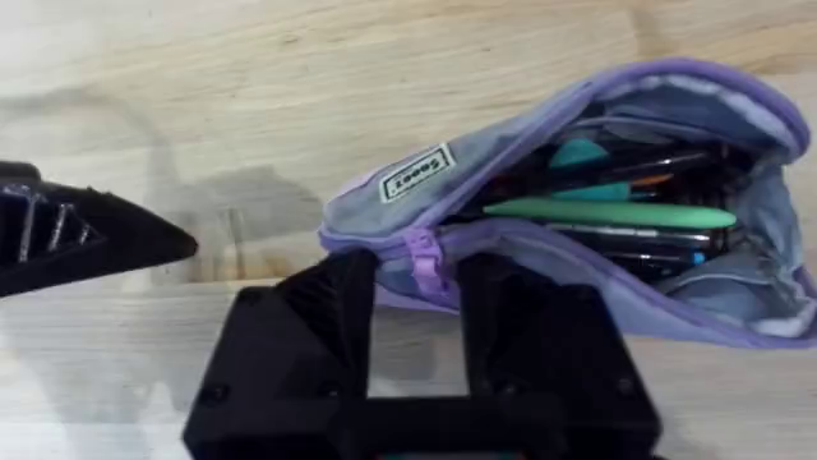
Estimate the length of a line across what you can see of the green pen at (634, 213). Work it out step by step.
Physical span ≈ 11.2 cm
Edges: (485, 207), (734, 218)
Apparent span = √((734 - 485)² + (218 - 207)²) = 249 px
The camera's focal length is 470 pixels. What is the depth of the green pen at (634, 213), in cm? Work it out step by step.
Depth = focal length × physical span / apparent span = 470 × 11.2 / 249 = 21.1 cm
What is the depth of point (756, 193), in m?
0.210
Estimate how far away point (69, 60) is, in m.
0.319
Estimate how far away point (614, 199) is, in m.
0.225
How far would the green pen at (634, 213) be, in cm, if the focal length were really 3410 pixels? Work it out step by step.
Depth = focal length × physical span / apparent span = 3410 × 11.2 / 249 = 153.4 cm
